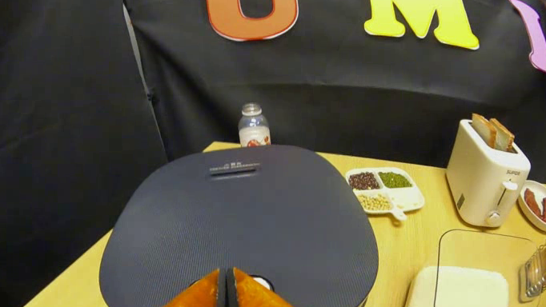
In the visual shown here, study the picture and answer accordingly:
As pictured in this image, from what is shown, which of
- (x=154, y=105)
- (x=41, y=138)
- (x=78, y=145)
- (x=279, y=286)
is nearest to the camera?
(x=279, y=286)

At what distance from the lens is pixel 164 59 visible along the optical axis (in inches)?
28.99

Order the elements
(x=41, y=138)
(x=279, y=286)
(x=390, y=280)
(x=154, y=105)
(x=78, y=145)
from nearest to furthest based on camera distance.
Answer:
(x=279, y=286) → (x=390, y=280) → (x=41, y=138) → (x=78, y=145) → (x=154, y=105)

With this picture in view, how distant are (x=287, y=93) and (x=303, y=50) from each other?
141 millimetres

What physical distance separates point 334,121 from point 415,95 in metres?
0.240

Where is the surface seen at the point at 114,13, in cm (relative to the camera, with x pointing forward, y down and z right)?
(61.5, -55.9, -49.9)

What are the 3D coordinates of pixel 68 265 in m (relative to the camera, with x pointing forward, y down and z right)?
(0.579, 0.429, -0.683)

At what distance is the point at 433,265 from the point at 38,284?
106.4 centimetres

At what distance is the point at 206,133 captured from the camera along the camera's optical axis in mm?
829

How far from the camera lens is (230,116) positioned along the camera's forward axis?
74.5cm

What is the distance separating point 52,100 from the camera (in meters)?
0.515

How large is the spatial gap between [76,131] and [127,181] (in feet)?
0.938

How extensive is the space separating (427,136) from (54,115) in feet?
3.427

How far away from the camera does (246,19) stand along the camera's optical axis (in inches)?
24.68

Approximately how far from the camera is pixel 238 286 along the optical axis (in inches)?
4.54

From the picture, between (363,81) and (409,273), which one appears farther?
(363,81)

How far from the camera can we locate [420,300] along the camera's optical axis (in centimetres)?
22.4

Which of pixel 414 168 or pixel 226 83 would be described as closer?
pixel 414 168

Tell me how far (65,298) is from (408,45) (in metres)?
0.941

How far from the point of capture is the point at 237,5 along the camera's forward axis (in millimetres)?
615

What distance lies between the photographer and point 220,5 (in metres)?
0.621

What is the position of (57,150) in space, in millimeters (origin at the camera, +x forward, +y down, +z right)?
(554, -24, -624)

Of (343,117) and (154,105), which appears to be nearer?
(343,117)
